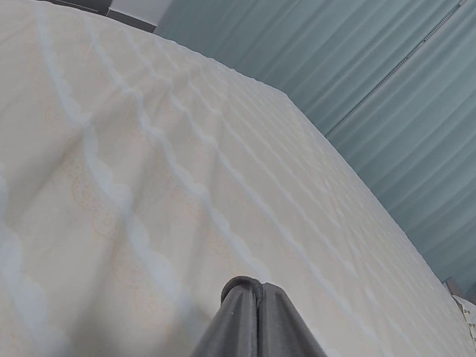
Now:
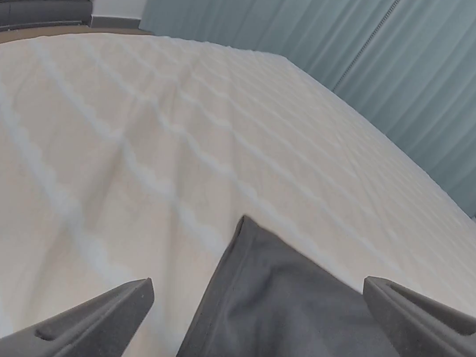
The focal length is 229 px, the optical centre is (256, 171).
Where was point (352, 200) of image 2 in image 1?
[333, 252]
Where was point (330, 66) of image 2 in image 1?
[326, 114]
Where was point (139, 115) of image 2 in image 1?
[116, 106]
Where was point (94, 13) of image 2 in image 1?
[112, 7]
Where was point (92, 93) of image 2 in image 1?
[74, 70]
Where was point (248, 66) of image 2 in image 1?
[248, 92]
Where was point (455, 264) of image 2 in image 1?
[427, 332]
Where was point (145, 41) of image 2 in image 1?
[150, 38]
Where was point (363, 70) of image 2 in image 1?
[358, 122]
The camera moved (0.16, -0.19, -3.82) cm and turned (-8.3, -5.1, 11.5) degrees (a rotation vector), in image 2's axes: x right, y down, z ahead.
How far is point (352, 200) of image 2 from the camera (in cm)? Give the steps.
Match in image 1: (333, 252)
Lens distortion: too large to triangulate
Depth by eye ~ 34.3 cm
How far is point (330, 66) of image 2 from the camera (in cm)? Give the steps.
Match in image 1: (326, 114)
Lens distortion: too large to triangulate
Depth by eye ~ 119.1 cm
